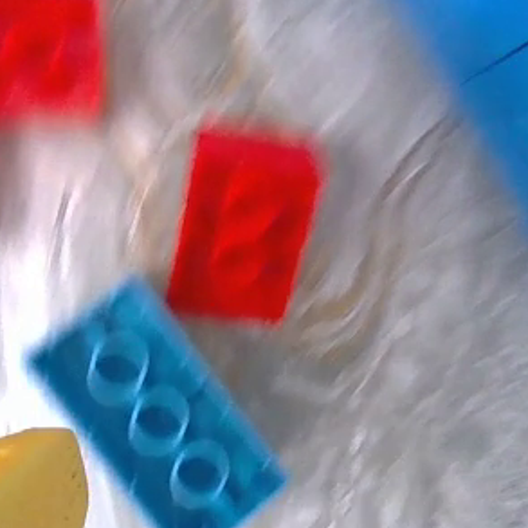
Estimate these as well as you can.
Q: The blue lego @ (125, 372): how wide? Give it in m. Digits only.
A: 0.030
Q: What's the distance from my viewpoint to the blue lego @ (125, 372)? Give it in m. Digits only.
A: 0.166
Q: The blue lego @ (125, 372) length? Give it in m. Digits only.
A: 0.062
